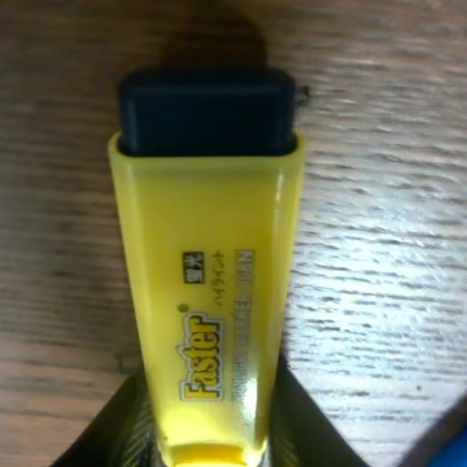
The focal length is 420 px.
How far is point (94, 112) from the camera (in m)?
0.063
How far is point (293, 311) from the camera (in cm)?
8.5
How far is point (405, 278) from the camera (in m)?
0.080
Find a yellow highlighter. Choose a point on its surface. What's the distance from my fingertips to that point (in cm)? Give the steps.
Where the fingertips would meet: pixel (211, 387), depth ≈ 9.5 cm
Yellow highlighter: pixel (206, 148), depth ≈ 5.5 cm
Forward = object depth − fingertip depth = 5.5 − 9.5 = -4.0 cm
Right of the fingertips ≈ -0.1 cm
Down from the fingertips ≈ -4.6 cm
Distance = √(forward² + right² + down²) = √((-4.0)² + (-0.1)² + (-4.6)²) = 6.1 cm
